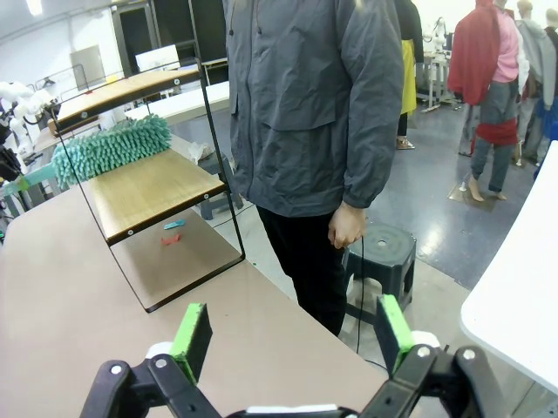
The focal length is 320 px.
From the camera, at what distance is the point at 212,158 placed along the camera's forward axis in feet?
7.515

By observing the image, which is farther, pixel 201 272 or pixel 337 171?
pixel 337 171

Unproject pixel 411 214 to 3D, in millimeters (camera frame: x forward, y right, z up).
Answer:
(2035, 910, 27)

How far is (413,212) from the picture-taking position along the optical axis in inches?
80.41

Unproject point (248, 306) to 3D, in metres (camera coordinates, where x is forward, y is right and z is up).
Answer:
(0.487, -0.048, -0.141)

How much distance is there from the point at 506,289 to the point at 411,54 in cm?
279.1

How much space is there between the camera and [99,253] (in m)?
0.650

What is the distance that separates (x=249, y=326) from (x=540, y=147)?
10.576 ft

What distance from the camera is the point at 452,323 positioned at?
4.180 ft

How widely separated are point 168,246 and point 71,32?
6059mm

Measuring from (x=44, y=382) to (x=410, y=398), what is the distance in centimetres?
56.8

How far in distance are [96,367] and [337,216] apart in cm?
56.5

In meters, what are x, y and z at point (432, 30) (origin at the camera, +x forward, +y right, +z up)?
(3.788, 2.338, 2.874)

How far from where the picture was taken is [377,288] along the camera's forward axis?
1.363 meters

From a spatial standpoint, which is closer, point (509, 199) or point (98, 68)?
point (509, 199)

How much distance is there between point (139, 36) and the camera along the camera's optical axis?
5.070 m

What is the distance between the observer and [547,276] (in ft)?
1.385

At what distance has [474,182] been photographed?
199.9cm

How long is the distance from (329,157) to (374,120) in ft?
0.443

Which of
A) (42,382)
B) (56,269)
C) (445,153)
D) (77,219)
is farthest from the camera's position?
(445,153)

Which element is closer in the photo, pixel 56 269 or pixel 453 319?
pixel 56 269

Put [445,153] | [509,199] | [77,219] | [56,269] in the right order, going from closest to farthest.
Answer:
[56,269], [77,219], [509,199], [445,153]

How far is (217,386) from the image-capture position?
0.374 m
